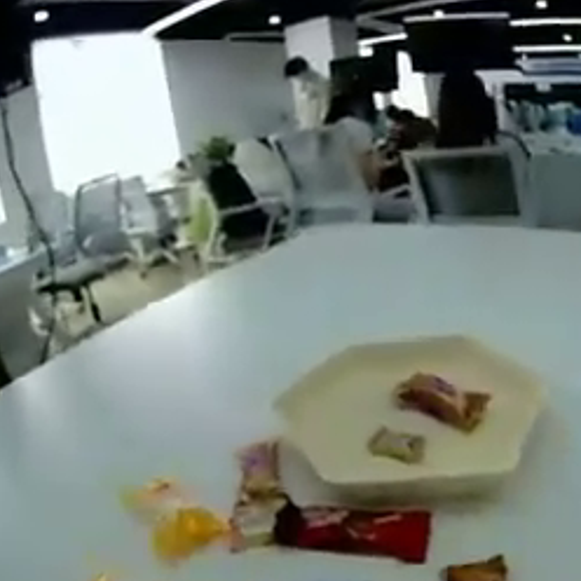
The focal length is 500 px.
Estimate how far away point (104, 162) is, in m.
4.526
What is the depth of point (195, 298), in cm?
80.2
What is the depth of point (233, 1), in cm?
458.0
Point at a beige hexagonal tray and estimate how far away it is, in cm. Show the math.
Location: (338, 404)
Endpoints: (287, 434), (539, 407)
Size in pixels = sqrt((539 - 287)^2 + (434 - 407)^2) = 253 px
Physical size ≈ 19.7 cm
Depth = focal length * physical size / size in pixels = 500 * 19.7 / 253 = 38.9 cm
